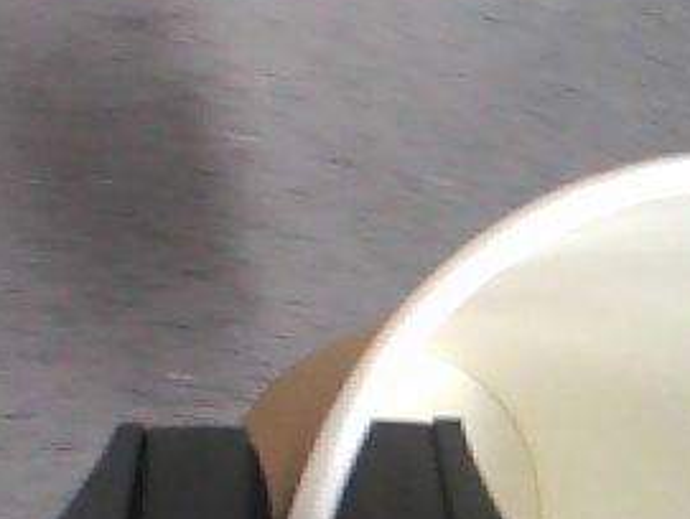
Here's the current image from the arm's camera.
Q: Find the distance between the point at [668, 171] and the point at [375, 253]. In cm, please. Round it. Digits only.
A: 29
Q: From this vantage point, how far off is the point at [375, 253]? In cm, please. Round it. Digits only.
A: 40
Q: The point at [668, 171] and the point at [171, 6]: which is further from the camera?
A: point at [171, 6]
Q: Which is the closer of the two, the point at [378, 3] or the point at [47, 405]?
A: point at [47, 405]
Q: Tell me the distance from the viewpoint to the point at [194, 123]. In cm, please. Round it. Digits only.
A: 40
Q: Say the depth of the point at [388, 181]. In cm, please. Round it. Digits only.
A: 41
